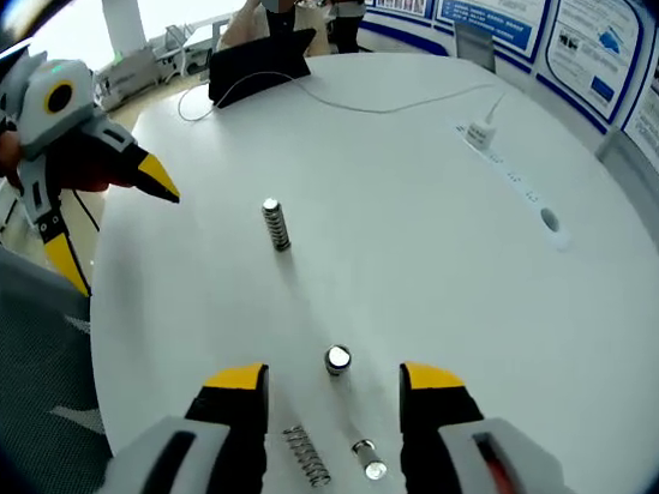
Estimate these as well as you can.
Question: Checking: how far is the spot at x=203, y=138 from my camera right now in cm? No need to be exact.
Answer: 34 centimetres.

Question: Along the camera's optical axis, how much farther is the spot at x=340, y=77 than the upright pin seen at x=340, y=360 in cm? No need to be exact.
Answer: 34 centimetres.

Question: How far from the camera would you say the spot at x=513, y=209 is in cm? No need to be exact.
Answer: 26 centimetres.

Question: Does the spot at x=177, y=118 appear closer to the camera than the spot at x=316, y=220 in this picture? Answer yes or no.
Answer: No.

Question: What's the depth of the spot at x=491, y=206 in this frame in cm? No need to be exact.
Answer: 26 centimetres.

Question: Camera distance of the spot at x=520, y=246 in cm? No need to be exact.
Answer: 23 centimetres.

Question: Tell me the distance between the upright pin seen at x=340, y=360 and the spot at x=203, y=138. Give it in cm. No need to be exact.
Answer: 38 centimetres.

